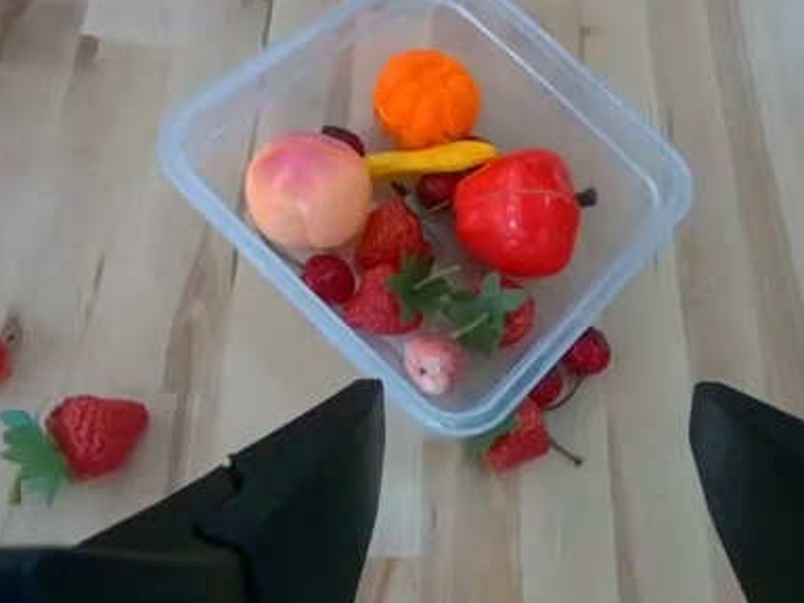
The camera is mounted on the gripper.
range to the smaller berry at (327,273):
30cm.
the large red fruit at (518,208) est. width:
6cm.
the large red fruit at (518,208) distance from viewpoint:
30cm.
the smaller berry at (327,273) to the large red fruit at (518,208) dist:
9cm.
